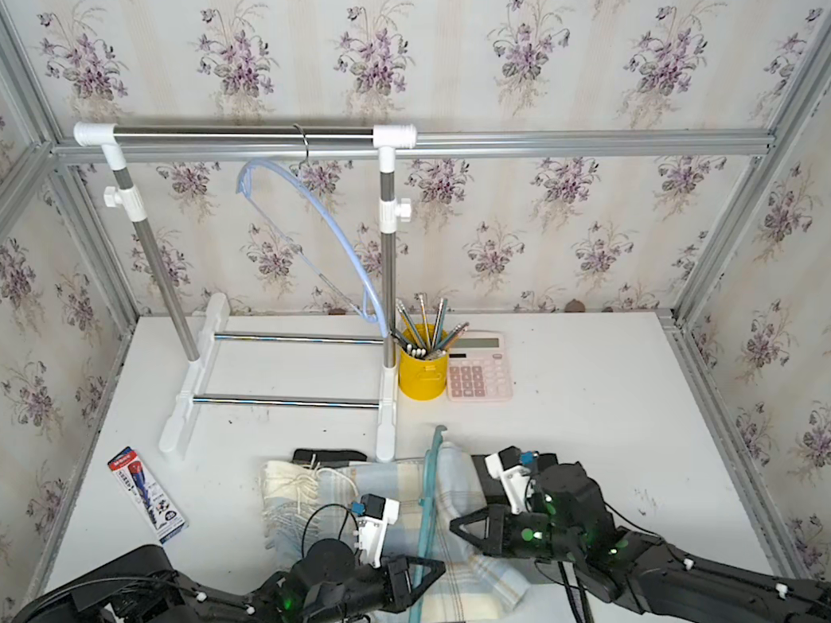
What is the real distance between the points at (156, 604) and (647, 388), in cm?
94.3
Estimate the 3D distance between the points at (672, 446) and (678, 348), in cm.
26.0
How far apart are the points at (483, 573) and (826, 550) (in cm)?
56.4
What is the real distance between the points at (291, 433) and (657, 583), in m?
0.642
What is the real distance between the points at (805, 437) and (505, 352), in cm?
51.3
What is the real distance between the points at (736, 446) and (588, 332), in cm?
34.9
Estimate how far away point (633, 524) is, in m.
0.746
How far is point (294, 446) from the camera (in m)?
1.022
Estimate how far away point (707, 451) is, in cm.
102.8
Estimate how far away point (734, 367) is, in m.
1.125
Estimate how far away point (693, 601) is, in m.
0.557
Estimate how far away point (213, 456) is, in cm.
100.2
